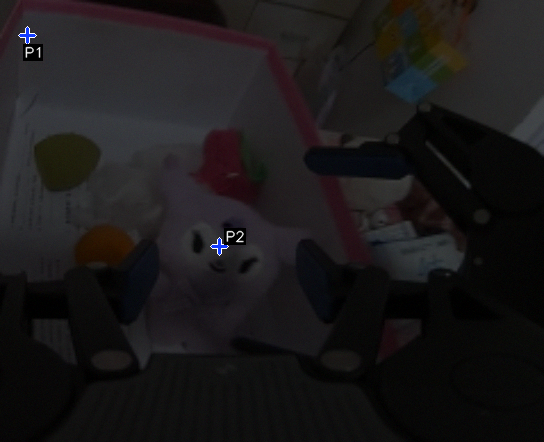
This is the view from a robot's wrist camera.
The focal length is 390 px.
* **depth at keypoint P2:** 8.4 inches
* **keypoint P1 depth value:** 8.4 inches
